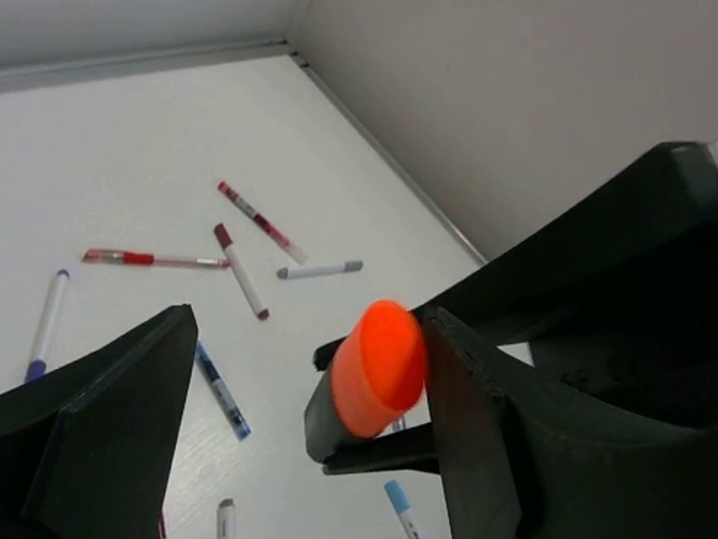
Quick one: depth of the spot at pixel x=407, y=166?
Roughly 997 millimetres

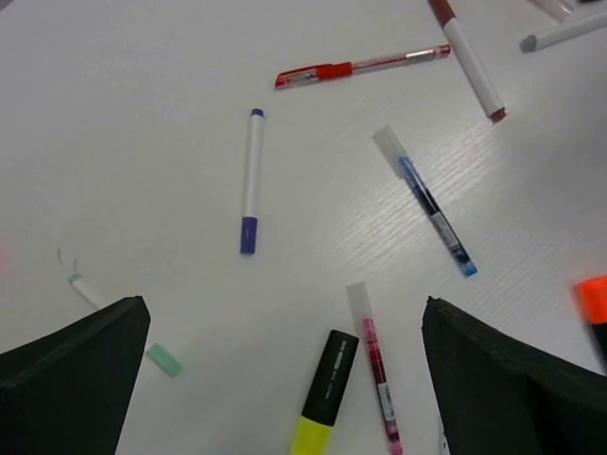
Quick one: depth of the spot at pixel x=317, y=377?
Roughly 382 millimetres

